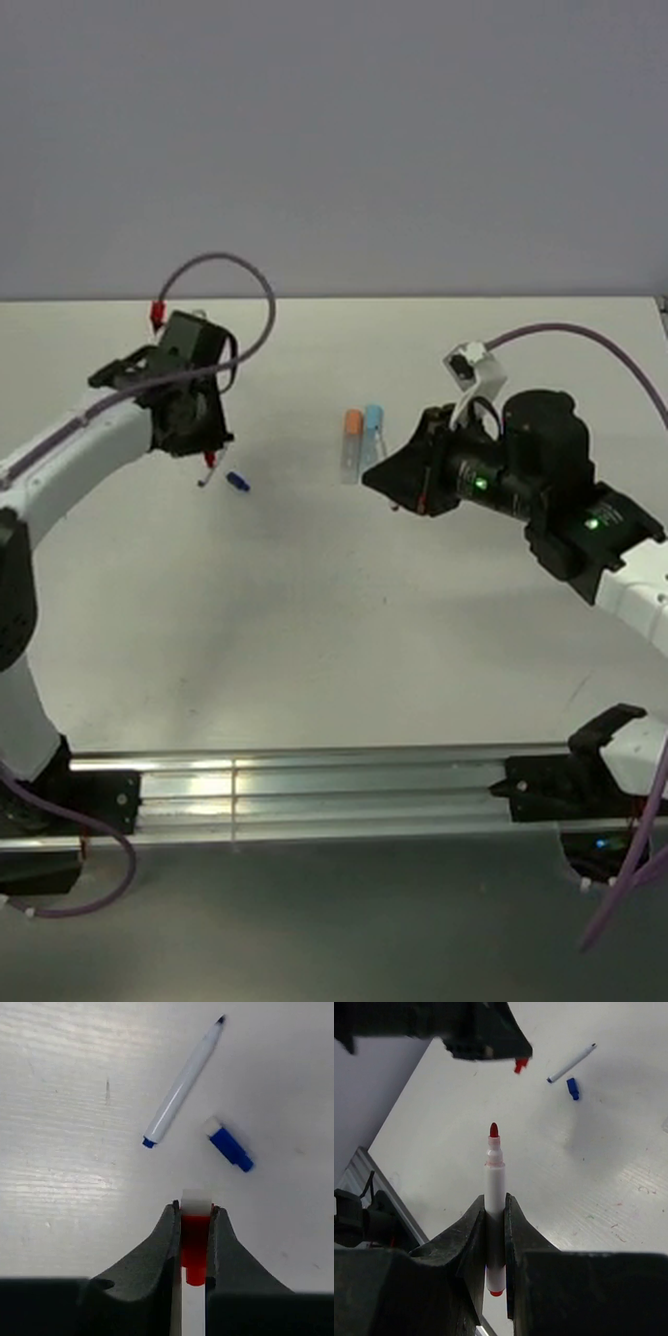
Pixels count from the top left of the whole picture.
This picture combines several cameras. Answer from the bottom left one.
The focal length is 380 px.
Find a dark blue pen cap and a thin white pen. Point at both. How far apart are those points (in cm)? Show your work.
Dark blue pen cap: at (229, 1144), depth ≈ 23.4 cm
Thin white pen: at (184, 1081), depth ≈ 23.0 cm
Gap across the image ≈ 4.7 cm
Depth gap = 23.4 - 23.0 = 0.4 cm
Distance = sqrt(gap across the image^2 + depth gap^2) = sqrt(4.7^2 + 0.4^2) = 4.7 cm
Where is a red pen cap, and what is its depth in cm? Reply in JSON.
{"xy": [193, 1237], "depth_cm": 10.9}
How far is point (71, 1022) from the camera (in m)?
0.21
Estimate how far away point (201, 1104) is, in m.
0.24
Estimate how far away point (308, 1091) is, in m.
0.24
